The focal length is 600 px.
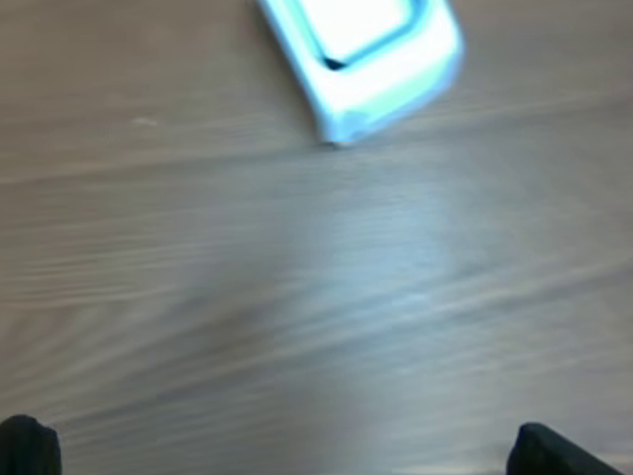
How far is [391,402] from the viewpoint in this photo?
37.9cm

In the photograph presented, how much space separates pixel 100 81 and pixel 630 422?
1.342 ft

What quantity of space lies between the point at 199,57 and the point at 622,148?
28.9cm

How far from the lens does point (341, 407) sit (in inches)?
14.87

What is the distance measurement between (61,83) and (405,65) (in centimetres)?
23.4

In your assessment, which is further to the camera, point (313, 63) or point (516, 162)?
point (516, 162)

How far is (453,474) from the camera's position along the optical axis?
0.37 meters

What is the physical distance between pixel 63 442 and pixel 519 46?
0.40 m

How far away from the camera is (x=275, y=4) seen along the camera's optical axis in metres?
0.33

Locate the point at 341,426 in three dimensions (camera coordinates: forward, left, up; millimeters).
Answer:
(376, -15, -118)

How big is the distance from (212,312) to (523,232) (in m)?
0.21

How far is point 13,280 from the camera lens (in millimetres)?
382

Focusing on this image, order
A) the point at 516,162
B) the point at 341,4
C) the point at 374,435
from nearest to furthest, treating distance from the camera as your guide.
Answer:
the point at 341,4 → the point at 374,435 → the point at 516,162

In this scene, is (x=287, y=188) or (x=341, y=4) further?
(x=287, y=188)

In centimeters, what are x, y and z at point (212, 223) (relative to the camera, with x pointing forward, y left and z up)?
(39.1, 6.9, 0.9)

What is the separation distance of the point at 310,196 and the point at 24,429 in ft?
1.03

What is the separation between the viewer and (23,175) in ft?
1.29

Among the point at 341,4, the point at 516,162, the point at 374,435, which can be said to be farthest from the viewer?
the point at 516,162

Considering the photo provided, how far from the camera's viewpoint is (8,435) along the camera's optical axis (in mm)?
83

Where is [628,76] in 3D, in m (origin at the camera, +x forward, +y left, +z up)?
(0.412, -0.208, 0.108)

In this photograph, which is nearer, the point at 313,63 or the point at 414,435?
the point at 313,63

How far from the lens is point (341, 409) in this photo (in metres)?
0.38

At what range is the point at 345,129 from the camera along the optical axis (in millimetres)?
373
